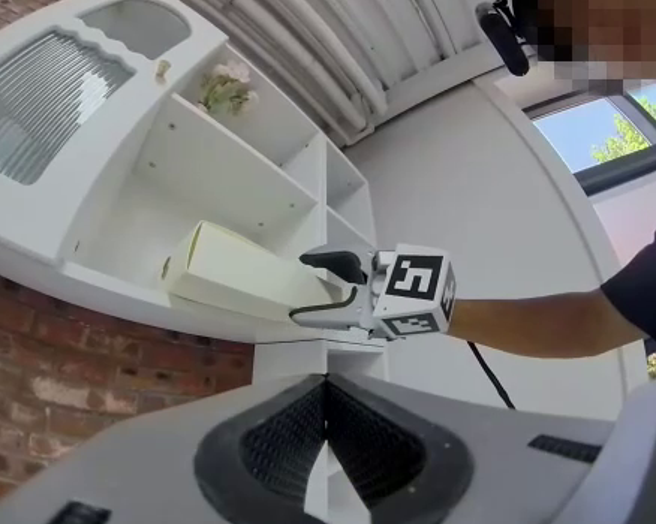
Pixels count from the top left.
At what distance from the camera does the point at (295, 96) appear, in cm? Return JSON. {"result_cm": 118.6}
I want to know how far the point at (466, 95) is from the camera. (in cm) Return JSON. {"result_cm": 114.2}
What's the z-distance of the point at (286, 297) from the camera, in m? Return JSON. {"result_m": 0.279}
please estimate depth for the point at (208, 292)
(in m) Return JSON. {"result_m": 0.236}
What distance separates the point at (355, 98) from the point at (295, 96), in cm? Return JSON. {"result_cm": 46.4}
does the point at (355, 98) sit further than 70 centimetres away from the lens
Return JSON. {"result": true}
